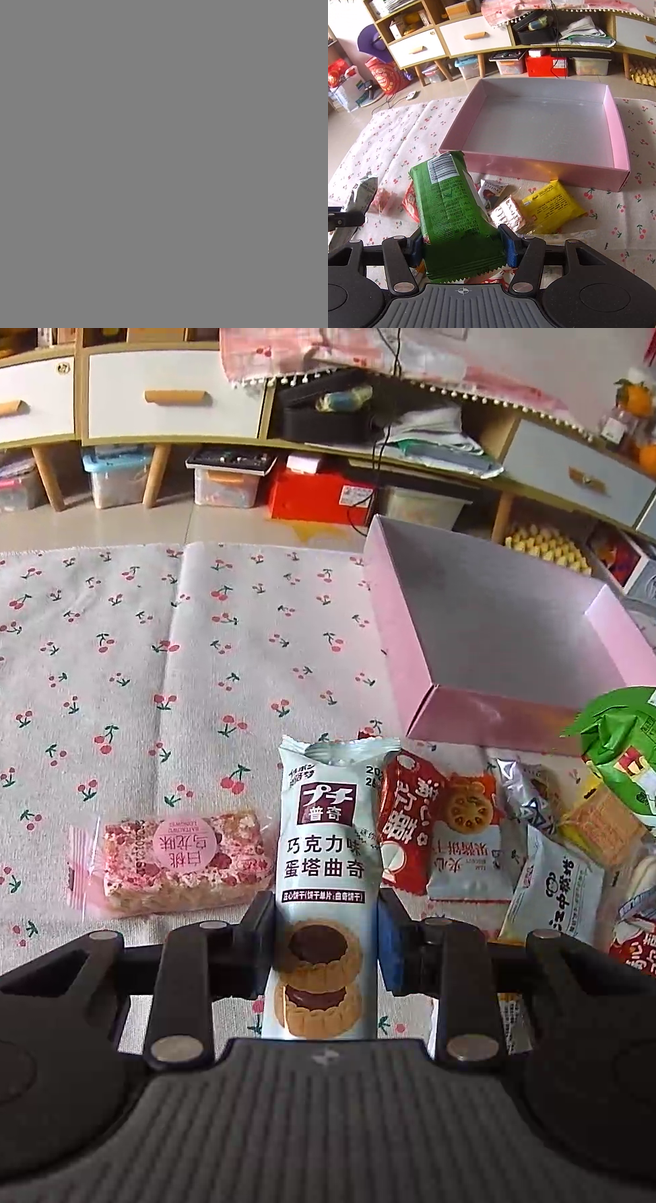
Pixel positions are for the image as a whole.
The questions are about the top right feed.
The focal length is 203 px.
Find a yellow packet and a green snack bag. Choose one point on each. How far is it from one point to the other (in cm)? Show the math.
Yellow packet: at (553, 207), depth ~ 20.6 cm
Green snack bag: at (452, 209), depth ~ 11.3 cm
Offset across the image ~ 10.5 cm
Depth offset = 20.6 - 11.3 = 9.3 cm
Distance = sqrt(offset across the image**2 + depth offset**2) = sqrt(10.5**2 + 9.3**2) = 14.0 cm
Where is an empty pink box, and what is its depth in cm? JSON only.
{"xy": [534, 161], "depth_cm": 22.2}
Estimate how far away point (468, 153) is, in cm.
25.8
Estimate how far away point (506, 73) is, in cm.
104.0
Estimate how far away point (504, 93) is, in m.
0.37
